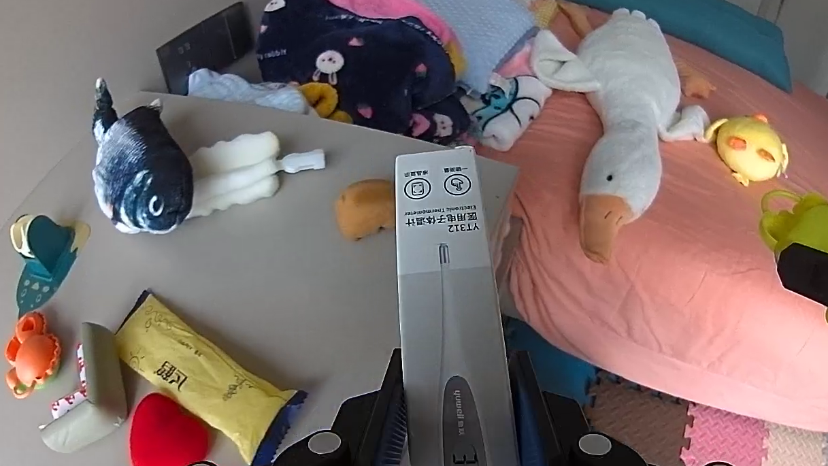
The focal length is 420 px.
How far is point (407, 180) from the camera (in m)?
0.127
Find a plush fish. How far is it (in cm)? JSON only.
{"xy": [141, 174], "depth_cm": 20.5}
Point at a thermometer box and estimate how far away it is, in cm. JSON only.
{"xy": [462, 447], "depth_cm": 9.4}
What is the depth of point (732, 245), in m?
0.692
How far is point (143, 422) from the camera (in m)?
0.157
